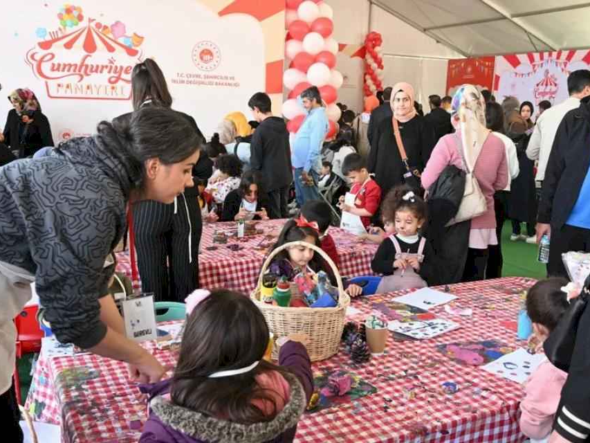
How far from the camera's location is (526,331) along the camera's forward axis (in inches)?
80.1

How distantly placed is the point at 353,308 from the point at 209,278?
1.17 meters

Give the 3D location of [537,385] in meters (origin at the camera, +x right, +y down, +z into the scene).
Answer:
(0.65, 0.44, 1.53)

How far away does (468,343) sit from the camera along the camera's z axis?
2009mm

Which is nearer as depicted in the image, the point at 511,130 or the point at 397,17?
the point at 511,130

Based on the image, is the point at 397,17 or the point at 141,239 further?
the point at 397,17

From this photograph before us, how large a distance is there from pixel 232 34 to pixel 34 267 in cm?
741

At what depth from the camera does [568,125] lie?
116 inches

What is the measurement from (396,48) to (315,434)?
40.0ft

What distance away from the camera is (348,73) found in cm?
1234

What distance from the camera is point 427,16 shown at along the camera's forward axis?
1192 cm

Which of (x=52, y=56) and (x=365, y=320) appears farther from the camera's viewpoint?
(x=52, y=56)

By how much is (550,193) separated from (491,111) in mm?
1291

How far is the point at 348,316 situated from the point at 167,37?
6697mm

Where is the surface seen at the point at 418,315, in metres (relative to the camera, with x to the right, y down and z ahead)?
(0.48, 0.37, 2.29)

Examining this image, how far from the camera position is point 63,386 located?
167cm

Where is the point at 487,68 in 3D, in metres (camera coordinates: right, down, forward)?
(3.84, -3.07, 11.52)

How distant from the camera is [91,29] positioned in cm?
764

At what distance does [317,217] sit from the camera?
3385 millimetres

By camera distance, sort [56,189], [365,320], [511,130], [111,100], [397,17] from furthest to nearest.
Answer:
[397,17], [111,100], [511,130], [365,320], [56,189]

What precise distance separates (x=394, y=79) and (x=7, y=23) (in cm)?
784

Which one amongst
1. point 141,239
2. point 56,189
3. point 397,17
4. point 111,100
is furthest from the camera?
point 397,17

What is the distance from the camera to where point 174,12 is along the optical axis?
26.3 feet
